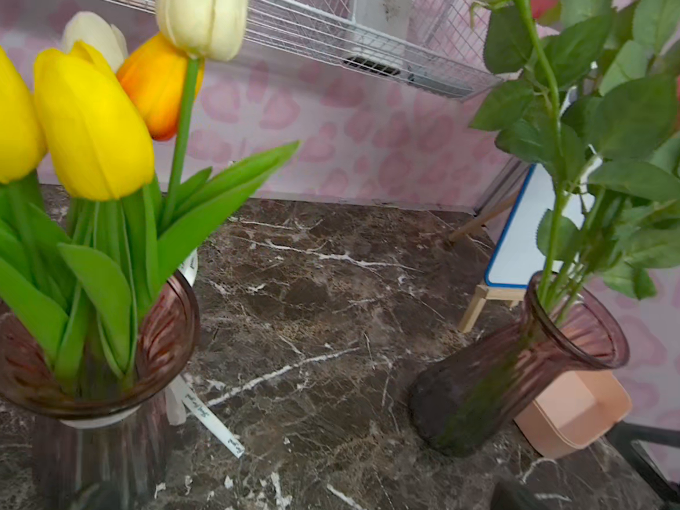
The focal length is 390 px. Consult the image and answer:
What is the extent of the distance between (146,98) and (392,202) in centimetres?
66.6

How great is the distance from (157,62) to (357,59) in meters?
0.295

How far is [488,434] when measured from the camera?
43.3cm

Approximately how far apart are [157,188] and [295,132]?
48.6 centimetres

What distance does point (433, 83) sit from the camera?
0.467 m

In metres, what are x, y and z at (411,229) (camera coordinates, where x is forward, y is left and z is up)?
(0.756, -0.130, 0.042)

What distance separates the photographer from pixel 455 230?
0.824 m

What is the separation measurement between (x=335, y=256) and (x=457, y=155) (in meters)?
0.357

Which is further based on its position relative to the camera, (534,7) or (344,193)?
(344,193)

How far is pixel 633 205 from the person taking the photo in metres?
0.329

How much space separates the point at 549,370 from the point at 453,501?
7.24 inches

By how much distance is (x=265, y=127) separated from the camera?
58.8 cm

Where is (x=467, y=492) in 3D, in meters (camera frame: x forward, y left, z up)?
(0.448, -0.144, -0.256)

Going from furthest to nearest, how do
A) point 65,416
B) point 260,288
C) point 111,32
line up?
1. point 260,288
2. point 111,32
3. point 65,416

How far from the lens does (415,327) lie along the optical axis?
0.588 m

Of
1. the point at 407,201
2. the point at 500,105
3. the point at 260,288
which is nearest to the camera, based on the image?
the point at 500,105

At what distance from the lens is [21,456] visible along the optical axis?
291 mm

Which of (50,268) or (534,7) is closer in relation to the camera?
(50,268)

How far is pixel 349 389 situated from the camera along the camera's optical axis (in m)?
0.470

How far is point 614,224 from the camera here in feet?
1.126

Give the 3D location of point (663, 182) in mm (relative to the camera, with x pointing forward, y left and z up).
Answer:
(270, -202, 41)

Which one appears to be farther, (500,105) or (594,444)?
(594,444)

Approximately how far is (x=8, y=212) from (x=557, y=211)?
0.346 metres
